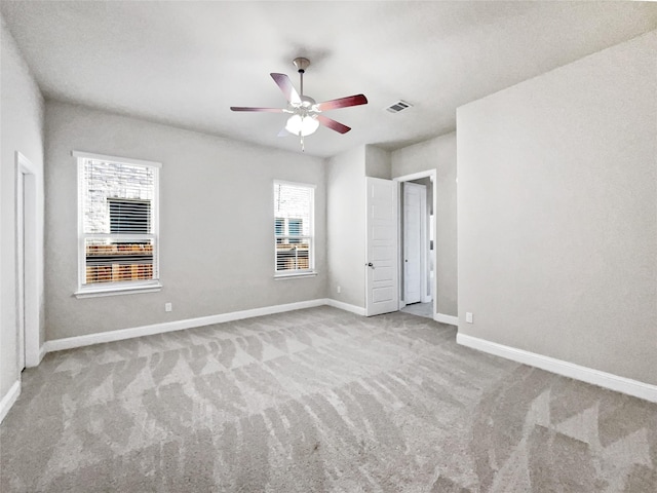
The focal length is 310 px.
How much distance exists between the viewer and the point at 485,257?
3.58 metres

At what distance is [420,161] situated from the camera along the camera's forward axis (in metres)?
5.27

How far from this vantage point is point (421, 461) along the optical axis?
1.80 meters

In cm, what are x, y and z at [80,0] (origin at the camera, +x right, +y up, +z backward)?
(-173, 172, -214)

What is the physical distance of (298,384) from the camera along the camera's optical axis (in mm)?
2783

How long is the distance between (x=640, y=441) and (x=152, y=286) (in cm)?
510

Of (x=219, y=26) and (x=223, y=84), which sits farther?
(x=223, y=84)

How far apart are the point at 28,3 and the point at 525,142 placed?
4.36 meters

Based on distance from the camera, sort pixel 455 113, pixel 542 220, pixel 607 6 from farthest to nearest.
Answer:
pixel 455 113 > pixel 542 220 > pixel 607 6

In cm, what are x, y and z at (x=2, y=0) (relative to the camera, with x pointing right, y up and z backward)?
(-229, 172, -215)

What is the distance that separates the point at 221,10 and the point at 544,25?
8.05 feet

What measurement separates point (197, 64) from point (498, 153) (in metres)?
3.25

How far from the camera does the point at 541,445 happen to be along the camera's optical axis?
1938 mm

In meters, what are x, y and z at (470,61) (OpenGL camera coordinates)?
(1.32, 1.73, -2.86)

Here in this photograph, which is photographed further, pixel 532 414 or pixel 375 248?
pixel 375 248

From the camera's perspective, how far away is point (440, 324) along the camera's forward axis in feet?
15.7

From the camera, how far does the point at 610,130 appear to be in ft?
8.75

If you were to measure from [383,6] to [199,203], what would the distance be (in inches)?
143

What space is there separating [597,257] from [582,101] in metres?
1.44

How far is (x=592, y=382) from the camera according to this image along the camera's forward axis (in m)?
2.75

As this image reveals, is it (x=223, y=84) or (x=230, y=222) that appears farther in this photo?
(x=230, y=222)

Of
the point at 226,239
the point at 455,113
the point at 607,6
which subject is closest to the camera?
the point at 607,6

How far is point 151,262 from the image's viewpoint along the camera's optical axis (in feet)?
14.4
